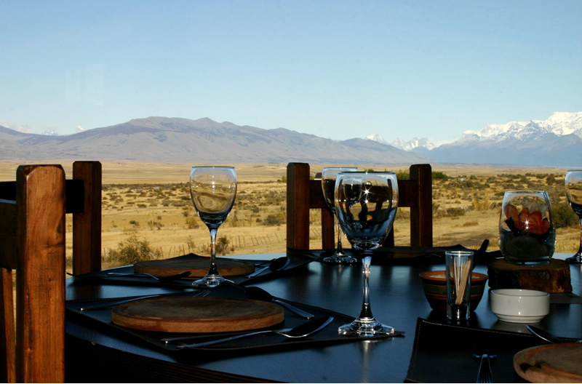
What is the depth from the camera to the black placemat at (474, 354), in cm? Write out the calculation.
Edges: (416, 326), (544, 342)
Real size across the line of sight ≈ 17.9 cm
Size in the image = √((544 − 416)² + (342 − 326)²) = 129 px
Focal length ≈ 630 px
Distance = focal length × real size / size in the image = 630 × 17.9 / 129 = 87.4 cm
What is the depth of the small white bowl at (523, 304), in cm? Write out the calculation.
Edges: (489, 306), (549, 306)
Real size across the line of sight ≈ 10.4 cm
Size in the image = 549 − 489 = 60 px
Distance = focal length × real size / size in the image = 630 × 10.4 / 60 = 109.2 cm
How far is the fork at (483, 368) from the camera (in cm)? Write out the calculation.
Edges: (485, 353), (485, 383)
Real size across the line of sight ≈ 3.7 cm
Size in the image = 383 − 353 = 30 px
Distance = focal length × real size / size in the image = 630 × 3.7 / 30 = 77.7 cm
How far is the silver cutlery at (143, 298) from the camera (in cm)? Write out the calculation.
Edges: (76, 308), (210, 291)
Real size across the line of sight ≈ 25.4 cm
Size in the image = √((210 − 76)² + (308 − 291)²) = 135 px
Distance = focal length × real size / size in the image = 630 × 25.4 / 135 = 118.5 cm
